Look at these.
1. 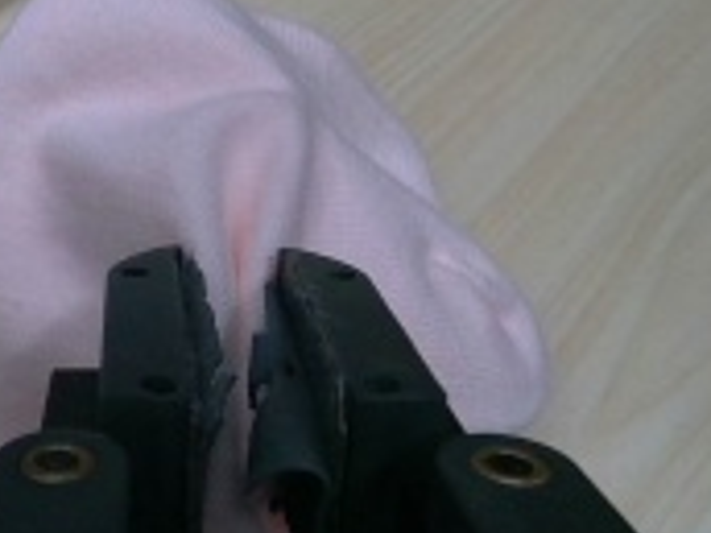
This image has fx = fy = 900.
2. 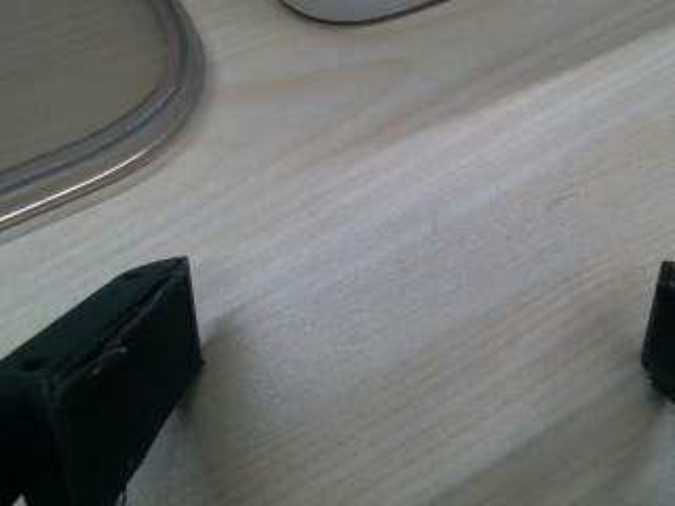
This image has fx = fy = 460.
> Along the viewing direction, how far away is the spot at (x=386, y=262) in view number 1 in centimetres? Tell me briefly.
Depth: 11.7 centimeters.
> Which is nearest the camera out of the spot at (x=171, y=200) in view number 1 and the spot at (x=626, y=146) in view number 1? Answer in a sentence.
It's the spot at (x=171, y=200) in view number 1.
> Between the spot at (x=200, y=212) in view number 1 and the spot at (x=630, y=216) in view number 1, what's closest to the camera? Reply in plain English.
The spot at (x=200, y=212) in view number 1, by the look of it.
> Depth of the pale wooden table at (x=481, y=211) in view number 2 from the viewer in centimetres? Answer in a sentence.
I'd estimate 10.8 centimeters.
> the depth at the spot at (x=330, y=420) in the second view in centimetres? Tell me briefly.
Looks like 9.1 centimeters.
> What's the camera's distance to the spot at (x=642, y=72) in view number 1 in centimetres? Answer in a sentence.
The camera is 22.7 centimeters from the spot at (x=642, y=72) in view number 1.
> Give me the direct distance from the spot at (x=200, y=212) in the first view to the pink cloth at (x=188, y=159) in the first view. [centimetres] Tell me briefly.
~0.7 centimeters
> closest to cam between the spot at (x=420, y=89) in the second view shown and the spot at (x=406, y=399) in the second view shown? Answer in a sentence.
The nearer one is the spot at (x=406, y=399) in the second view shown.
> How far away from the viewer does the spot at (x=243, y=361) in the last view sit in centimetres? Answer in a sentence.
The spot at (x=243, y=361) in the last view sits about 9.8 centimeters away.
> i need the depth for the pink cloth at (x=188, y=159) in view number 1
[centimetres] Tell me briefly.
Looks like 10.3 centimeters.
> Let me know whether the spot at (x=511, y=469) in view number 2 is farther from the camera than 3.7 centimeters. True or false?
True.
